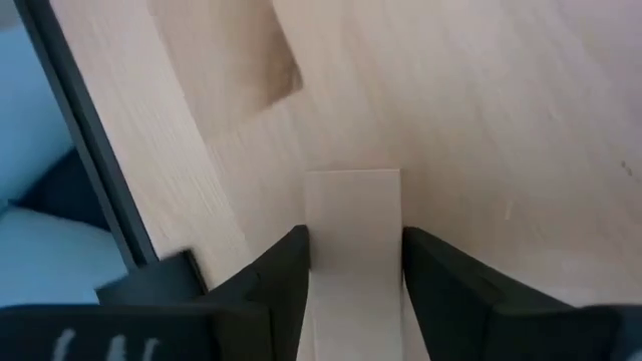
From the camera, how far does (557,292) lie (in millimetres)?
98

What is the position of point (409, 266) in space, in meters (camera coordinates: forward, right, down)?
(0.095, 0.026, 0.024)

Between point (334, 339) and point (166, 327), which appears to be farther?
point (334, 339)

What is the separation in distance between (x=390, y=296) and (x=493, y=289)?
4.1 cm

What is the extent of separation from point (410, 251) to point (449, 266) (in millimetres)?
20

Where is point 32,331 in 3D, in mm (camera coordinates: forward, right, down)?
(35, -32, 16)

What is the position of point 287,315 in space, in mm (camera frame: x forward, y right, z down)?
(71, -7, 29)

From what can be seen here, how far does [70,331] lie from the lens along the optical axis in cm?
3.5

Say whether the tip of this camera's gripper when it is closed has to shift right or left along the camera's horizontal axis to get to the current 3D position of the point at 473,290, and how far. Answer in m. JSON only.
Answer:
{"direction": "right", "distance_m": 0.019}

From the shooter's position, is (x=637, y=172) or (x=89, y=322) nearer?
(x=89, y=322)

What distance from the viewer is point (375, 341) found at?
101 millimetres

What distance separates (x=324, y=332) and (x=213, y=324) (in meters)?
0.07

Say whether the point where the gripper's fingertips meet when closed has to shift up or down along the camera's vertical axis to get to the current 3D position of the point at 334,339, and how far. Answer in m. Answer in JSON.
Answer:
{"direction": "down", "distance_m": 0.031}

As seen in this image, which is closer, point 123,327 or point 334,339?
point 123,327

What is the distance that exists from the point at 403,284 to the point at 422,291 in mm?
15

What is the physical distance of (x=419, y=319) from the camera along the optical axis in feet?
0.29

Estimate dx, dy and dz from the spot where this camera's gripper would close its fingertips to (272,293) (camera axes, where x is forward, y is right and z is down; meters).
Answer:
(-0.046, -0.020, 0.003)

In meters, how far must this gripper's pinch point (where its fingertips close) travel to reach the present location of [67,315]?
0.08

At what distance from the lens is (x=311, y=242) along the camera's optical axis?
0.341ft

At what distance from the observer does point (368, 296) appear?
99mm

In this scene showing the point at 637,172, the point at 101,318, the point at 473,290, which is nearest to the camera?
the point at 101,318

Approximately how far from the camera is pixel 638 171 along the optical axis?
90mm

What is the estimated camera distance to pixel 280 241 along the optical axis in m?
0.09

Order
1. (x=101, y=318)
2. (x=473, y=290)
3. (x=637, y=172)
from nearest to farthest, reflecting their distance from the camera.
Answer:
(x=101, y=318)
(x=473, y=290)
(x=637, y=172)

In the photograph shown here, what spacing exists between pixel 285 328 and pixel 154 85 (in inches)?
3.84

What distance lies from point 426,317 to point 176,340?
6.7cm

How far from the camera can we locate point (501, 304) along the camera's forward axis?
0.06 metres
